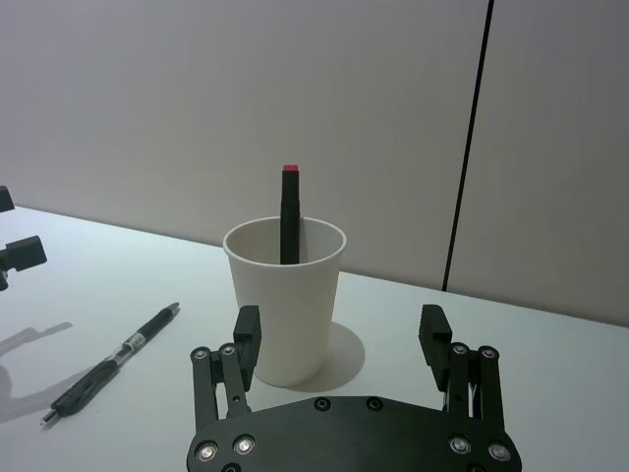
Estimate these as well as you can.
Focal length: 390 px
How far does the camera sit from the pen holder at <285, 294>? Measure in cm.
25.0
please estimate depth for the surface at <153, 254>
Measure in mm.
503
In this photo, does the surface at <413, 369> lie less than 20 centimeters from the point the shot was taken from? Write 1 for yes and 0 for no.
0
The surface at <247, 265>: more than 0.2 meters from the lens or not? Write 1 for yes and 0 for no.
1
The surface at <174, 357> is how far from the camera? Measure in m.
0.324
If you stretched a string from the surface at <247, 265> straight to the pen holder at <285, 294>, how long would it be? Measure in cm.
3.1
